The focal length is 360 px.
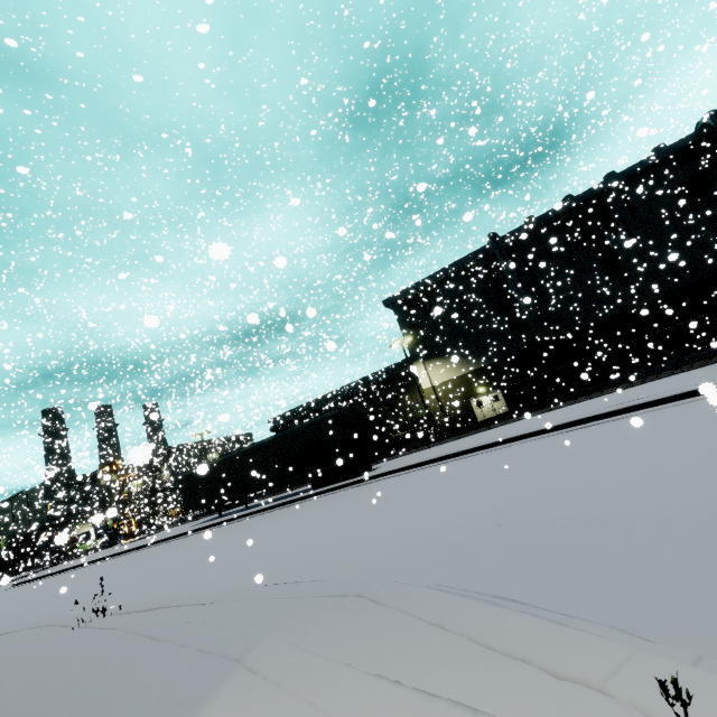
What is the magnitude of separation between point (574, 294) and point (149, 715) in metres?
36.7

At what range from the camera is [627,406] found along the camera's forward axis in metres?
10.5

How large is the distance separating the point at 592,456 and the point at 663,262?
3111 cm

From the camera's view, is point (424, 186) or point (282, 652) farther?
point (424, 186)

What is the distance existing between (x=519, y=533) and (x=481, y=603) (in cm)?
220

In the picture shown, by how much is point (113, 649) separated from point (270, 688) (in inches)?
135

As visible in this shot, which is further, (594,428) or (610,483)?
(594,428)

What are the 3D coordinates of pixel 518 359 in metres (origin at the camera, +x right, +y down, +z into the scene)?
(15.02, 0.05, 33.72)

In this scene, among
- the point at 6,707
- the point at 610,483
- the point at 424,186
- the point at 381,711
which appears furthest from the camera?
the point at 424,186

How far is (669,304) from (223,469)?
3602 cm

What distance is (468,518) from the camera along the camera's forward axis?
5789mm

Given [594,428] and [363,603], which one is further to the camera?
[594,428]

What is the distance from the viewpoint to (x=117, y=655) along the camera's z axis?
13.6 feet

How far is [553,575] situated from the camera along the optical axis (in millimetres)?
3193

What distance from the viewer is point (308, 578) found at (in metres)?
5.50

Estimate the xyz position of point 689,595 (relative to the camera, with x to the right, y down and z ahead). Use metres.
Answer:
(2.19, 1.57, 2.38)

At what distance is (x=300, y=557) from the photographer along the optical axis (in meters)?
7.01

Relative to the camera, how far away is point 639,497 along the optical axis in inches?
167

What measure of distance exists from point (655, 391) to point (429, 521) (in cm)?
1001

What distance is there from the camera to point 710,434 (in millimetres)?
5848

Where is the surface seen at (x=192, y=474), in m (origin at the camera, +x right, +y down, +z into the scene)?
(-11.82, 8.24, 25.47)

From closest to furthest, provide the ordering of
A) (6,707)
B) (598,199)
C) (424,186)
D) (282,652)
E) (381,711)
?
1. (381,711)
2. (282,652)
3. (6,707)
4. (424,186)
5. (598,199)

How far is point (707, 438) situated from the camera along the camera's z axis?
5.68 m
